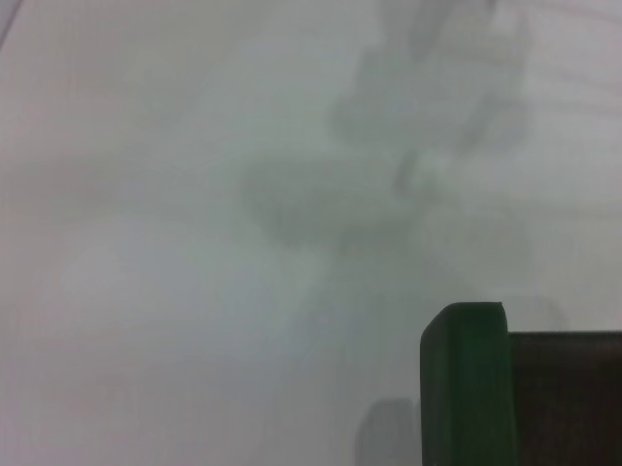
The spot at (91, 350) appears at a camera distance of 354 mm.
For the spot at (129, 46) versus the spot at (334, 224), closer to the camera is the spot at (334, 224).
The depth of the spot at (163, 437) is 324 mm.
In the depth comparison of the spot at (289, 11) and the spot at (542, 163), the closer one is the spot at (542, 163).
